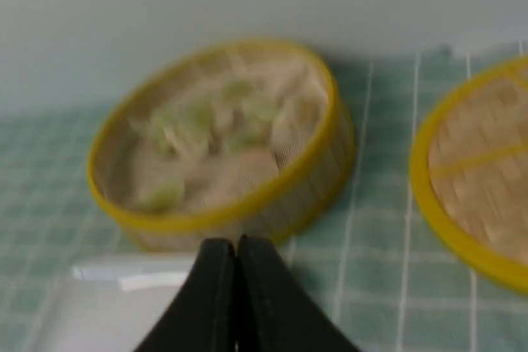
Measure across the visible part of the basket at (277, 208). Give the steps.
Actual size ≈ 26.6 cm
Edges: (89, 158), (353, 131)
Size in pixels = √((353 − 89)² + (158 − 131)²) = 265 px
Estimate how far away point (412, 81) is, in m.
0.586
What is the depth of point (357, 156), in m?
0.545
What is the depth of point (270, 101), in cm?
58.4
